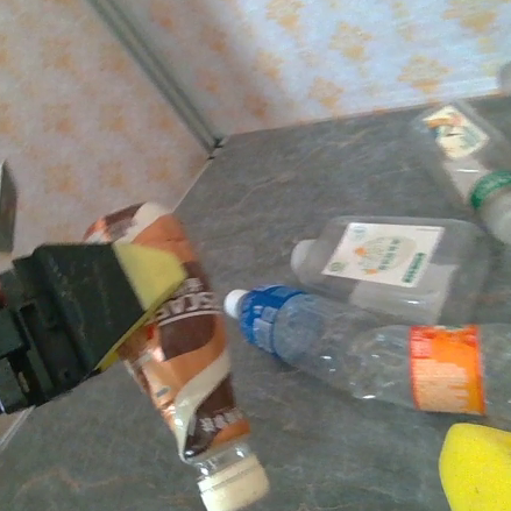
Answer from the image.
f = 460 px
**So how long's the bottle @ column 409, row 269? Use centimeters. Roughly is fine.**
17 centimetres

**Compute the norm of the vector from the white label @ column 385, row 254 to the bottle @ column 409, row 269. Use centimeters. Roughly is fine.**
3 centimetres

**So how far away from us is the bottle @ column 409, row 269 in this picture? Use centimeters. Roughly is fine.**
35 centimetres

